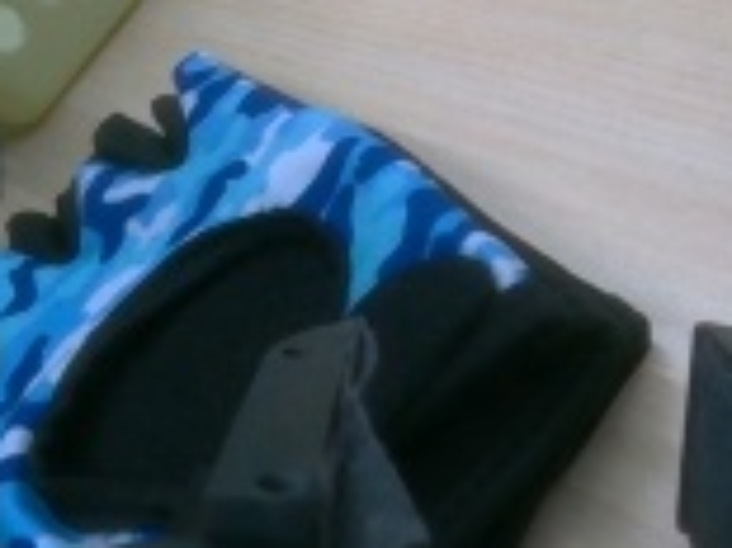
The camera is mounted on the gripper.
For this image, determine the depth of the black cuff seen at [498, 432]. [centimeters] 12.3
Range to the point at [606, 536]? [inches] 5.4
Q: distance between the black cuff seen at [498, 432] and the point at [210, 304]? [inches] 2.2
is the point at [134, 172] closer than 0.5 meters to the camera Yes
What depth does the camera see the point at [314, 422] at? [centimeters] 7.9
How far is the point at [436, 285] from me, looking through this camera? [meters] 0.125
